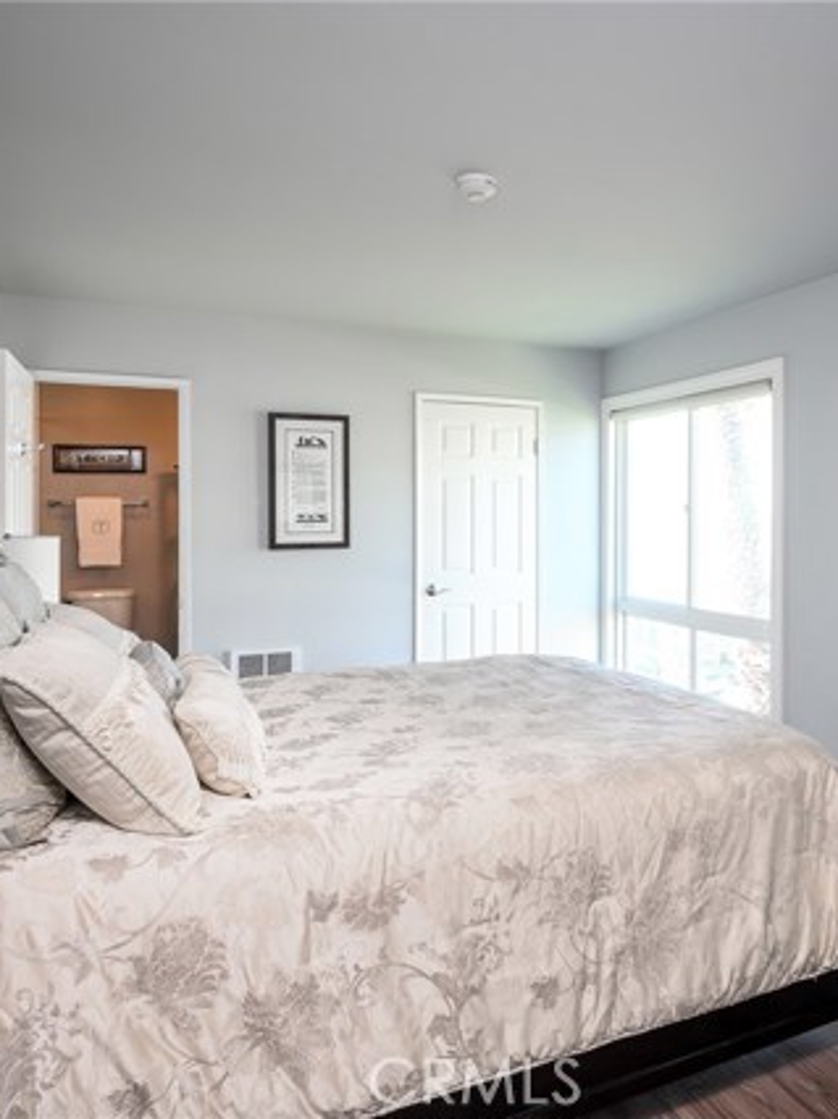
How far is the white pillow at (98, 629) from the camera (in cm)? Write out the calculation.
Endpoints: (47, 605), (138, 644)
Real size ≈ 26.4 cm
Size in the image = √((138 − 47)² + (644 − 605)²) = 99 px
Focal length ≈ 830 px
Depth = focal length × real size ÷ size in the image = 830 × 26.4 ÷ 99 = 221.3 cm
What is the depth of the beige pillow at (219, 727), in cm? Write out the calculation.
Endpoints: (190, 655), (250, 798)
Real size ≈ 32.3 cm
Size in the image = √((250 − 190)² + (798 − 655)²) = 155 px
Depth = focal length × real size ÷ size in the image = 830 × 32.3 ÷ 155 = 173.0 cm
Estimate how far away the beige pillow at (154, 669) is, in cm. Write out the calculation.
Endpoints: (138, 640), (179, 696)
Real size ≈ 18.2 cm
Size in the image = √((179 − 138)² + (696 − 640)²) = 69 px
Depth = focal length × real size ÷ size in the image = 830 × 18.2 ÷ 69 = 218.9 cm
